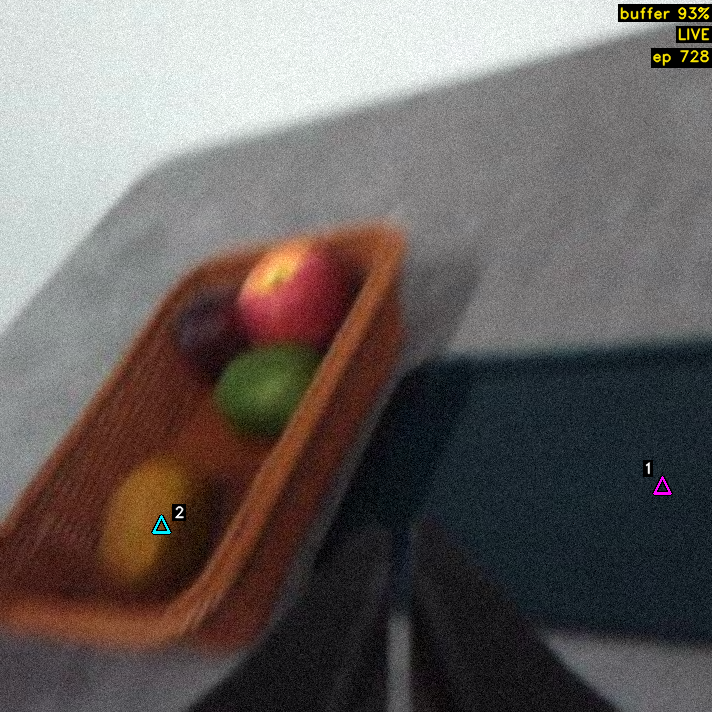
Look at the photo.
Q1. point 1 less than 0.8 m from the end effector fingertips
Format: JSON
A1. {"answer": true}

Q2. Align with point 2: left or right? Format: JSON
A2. {"answer": "left"}

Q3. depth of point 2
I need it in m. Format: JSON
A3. {"answer_m": 0.515}

